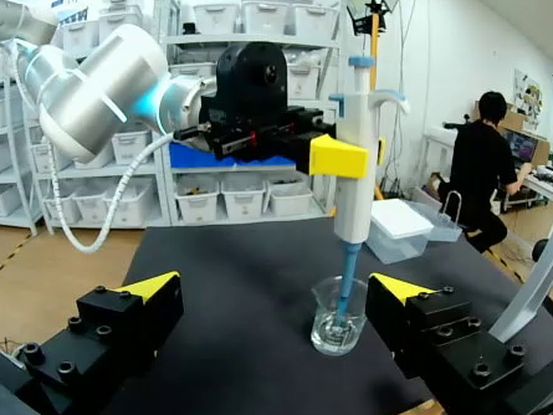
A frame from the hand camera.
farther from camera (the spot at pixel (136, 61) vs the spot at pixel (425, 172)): the spot at pixel (425, 172)
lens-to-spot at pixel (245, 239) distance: 51 centimetres
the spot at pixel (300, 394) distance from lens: 23 centimetres
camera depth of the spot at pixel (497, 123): 109 centimetres
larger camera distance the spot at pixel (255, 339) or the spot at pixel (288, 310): the spot at pixel (288, 310)
